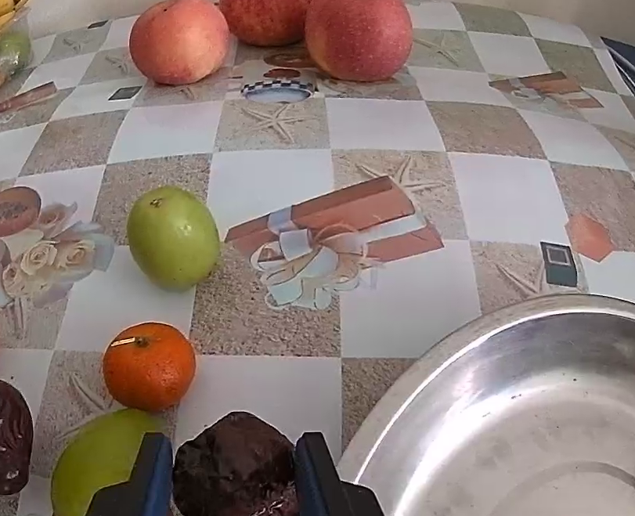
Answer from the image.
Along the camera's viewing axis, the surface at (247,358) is 8 inches out.
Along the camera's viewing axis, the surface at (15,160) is 11 inches out.
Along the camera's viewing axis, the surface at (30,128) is 12 inches out.
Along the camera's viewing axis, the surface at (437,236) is 9 inches out.
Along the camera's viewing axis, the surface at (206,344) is 8 inches out.
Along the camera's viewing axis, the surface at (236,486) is 5 inches out.
